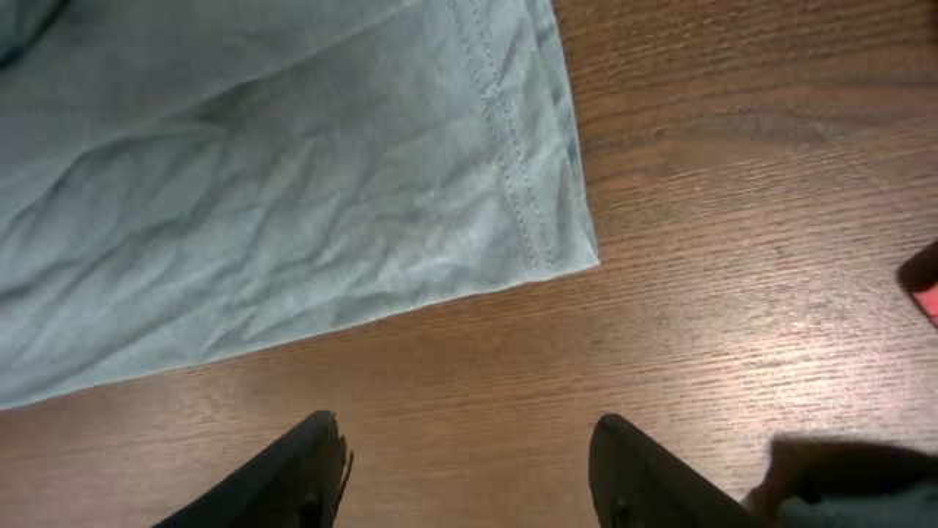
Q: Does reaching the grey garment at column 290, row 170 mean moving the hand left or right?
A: left
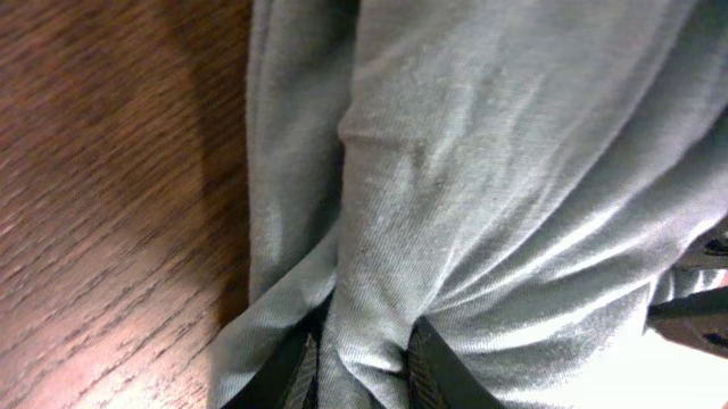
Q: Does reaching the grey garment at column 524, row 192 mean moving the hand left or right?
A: right
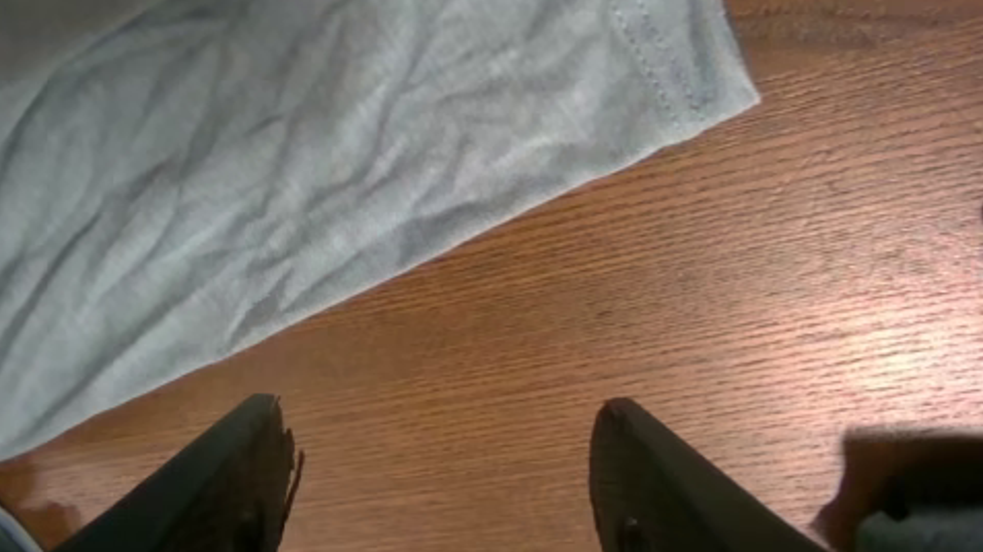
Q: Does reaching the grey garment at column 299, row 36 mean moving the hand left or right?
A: left
